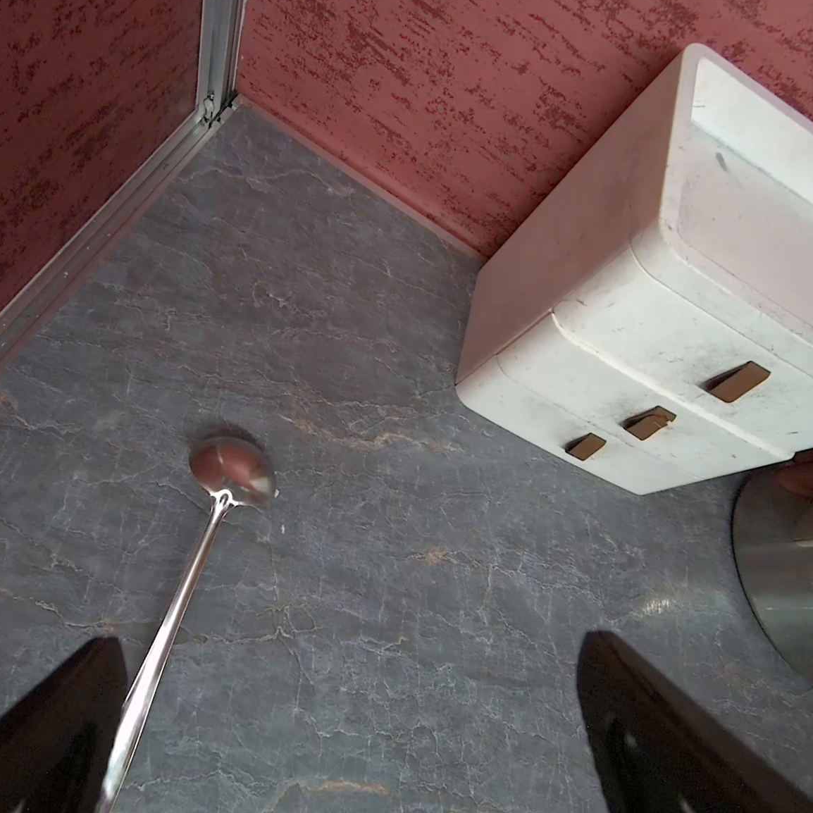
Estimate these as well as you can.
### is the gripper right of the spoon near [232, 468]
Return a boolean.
True

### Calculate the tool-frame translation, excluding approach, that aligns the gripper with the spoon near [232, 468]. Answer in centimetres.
9 cm to the left and 13 cm down

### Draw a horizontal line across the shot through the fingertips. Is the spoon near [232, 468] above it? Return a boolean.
True

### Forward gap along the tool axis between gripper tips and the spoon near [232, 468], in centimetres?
About 25 cm

